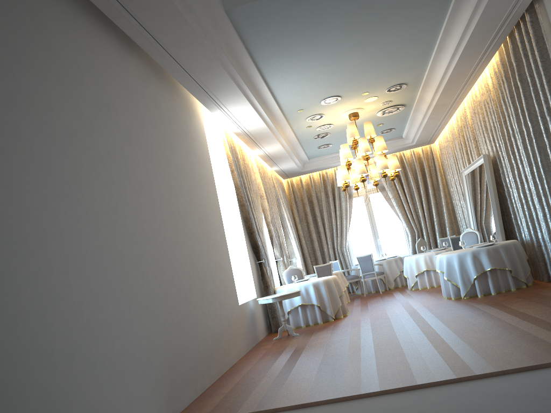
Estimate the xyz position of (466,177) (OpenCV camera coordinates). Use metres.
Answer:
(4.68, -0.71, 11.72)

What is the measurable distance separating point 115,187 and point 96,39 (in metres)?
1.62

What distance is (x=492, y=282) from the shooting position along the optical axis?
841 centimetres

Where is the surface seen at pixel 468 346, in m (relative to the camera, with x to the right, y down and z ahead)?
(2.07, 1.50, 5.12)

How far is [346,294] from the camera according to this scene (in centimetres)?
1243

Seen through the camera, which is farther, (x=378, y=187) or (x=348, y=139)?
(x=378, y=187)

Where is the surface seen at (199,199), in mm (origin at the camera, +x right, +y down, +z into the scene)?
(-1136, -109, 7168)

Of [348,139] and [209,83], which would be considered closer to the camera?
[209,83]

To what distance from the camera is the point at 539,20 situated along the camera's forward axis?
6730mm

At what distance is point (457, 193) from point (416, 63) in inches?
251

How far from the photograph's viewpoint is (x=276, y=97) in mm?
8874

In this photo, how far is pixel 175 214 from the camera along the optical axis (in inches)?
237

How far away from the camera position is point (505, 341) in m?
4.97

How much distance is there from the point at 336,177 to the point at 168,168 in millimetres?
10057

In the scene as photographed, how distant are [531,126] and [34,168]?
722cm

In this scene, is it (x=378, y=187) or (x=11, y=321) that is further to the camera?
(x=378, y=187)

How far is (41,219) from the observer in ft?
11.2

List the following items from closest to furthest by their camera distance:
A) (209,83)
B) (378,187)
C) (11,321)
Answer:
(11,321)
(209,83)
(378,187)

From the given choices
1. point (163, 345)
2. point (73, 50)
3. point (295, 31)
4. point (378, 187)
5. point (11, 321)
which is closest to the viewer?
point (11, 321)

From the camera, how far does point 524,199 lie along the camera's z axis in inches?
342

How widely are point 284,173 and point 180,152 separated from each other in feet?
27.4

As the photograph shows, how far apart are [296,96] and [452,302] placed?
4721 mm

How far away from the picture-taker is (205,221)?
721 centimetres
